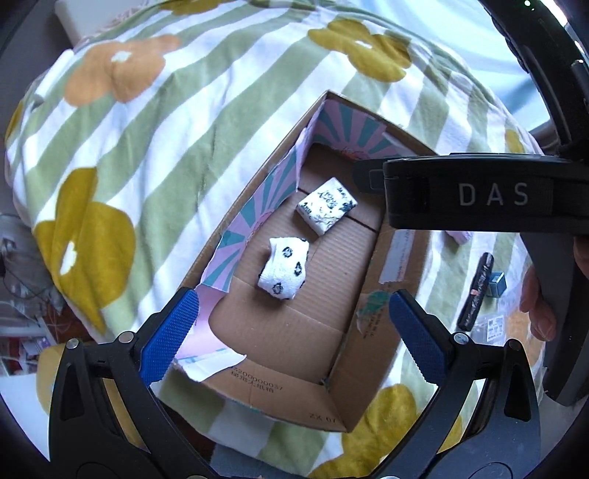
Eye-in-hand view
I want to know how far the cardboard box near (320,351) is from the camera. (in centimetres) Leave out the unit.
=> 23.1
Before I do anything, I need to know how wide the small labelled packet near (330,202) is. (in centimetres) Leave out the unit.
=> 4.5
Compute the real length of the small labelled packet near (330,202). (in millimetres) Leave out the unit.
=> 66
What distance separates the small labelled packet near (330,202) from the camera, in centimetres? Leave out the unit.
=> 27.1
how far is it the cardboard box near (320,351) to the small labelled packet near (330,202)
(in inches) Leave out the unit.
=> 7.0
